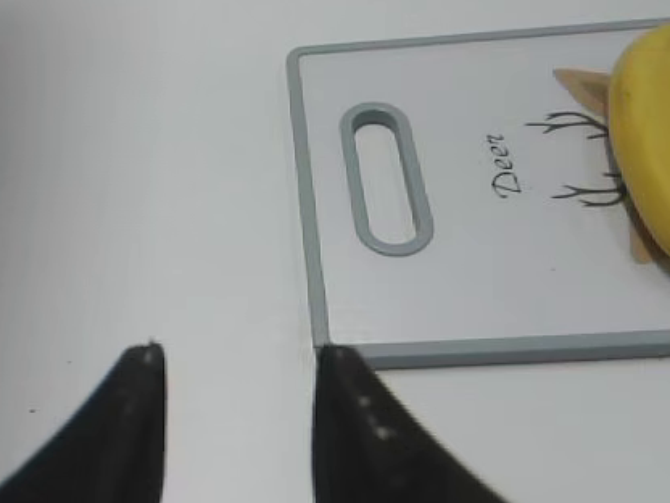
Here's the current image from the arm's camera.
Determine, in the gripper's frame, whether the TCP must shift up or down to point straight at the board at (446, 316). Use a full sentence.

To aim directly at the board at (446, 316), the end effector must shift, in its own frame, down.

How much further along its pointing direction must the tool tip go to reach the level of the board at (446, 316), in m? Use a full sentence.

Only counting the approach direction, the board at (446, 316) is forward of the fingertip plane by 0.235 m.

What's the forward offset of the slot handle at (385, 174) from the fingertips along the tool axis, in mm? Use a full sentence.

Along where the gripper points, the separation between its tips and the slot handle at (385, 174) is 317 mm.

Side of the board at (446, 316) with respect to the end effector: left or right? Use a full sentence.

From the hand's current position, the board at (446, 316) is to the right.

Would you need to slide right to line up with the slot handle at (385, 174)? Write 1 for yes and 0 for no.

1

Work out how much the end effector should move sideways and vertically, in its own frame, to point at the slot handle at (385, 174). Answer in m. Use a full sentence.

The in-plane displacement from the gripper axis to the slot handle at (385, 174) amounts to 0.085 m to the right and 0.073 m down.

